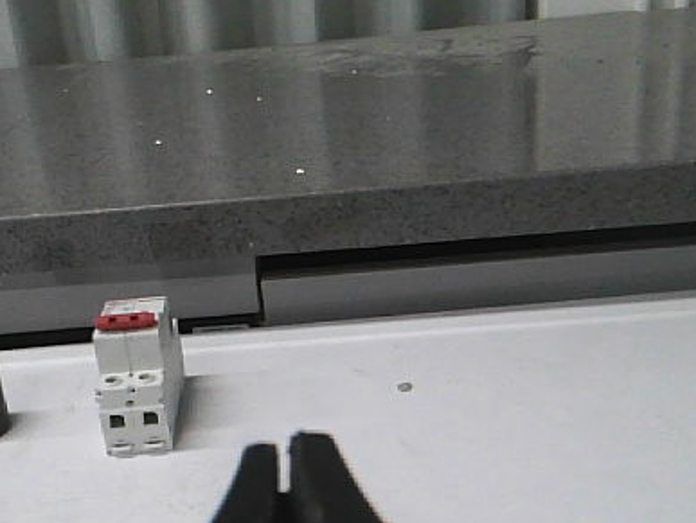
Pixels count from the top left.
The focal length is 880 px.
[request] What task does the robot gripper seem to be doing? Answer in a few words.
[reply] Approaching a small device, perhaps to grasp it.
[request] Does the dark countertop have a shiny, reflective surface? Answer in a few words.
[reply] Yes, it is shiny.
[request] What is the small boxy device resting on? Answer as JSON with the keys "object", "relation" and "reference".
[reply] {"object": "small boxy device", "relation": "on", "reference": "white surface"}
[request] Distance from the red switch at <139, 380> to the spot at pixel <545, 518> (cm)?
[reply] 21.0
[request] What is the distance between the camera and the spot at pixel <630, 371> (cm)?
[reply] 52.2
